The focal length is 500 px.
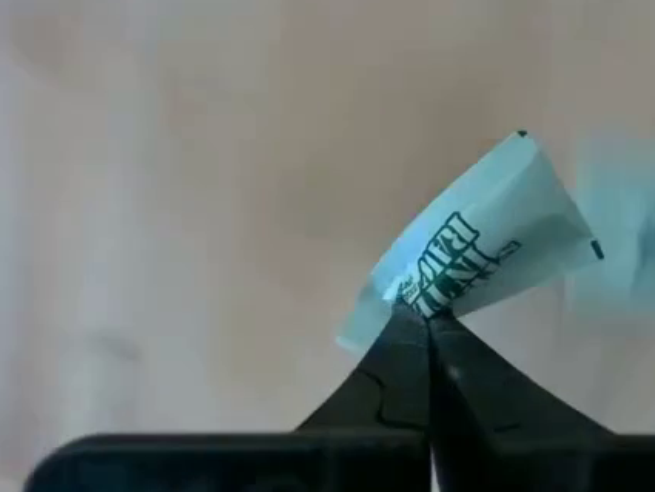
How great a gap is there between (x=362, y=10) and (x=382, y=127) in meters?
0.03

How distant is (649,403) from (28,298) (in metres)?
0.17

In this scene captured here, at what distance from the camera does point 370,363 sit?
0.255ft

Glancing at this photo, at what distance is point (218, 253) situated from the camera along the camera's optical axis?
135 mm

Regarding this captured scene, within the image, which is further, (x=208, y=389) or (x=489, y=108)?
(x=208, y=389)

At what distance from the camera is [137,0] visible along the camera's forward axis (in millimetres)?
120

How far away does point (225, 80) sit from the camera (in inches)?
4.77

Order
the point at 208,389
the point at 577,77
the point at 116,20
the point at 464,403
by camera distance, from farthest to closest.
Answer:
the point at 208,389 > the point at 116,20 > the point at 577,77 > the point at 464,403

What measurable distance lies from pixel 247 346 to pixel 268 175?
4.8cm

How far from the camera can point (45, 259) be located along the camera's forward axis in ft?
0.48

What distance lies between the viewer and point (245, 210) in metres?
0.13

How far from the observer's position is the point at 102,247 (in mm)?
142

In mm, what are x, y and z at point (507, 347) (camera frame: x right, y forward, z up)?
(47, 125, -26)

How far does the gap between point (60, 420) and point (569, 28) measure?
17.9 cm

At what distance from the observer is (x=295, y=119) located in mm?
120

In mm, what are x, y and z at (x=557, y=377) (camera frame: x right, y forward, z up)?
(60, 124, -34)

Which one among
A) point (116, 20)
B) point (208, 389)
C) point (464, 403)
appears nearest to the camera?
point (464, 403)

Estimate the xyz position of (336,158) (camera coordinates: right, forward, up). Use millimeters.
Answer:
(2, 120, 21)

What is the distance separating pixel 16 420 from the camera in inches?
6.60

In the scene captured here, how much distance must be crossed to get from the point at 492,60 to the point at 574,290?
58mm

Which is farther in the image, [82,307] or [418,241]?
[82,307]

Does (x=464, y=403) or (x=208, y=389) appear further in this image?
(x=208, y=389)
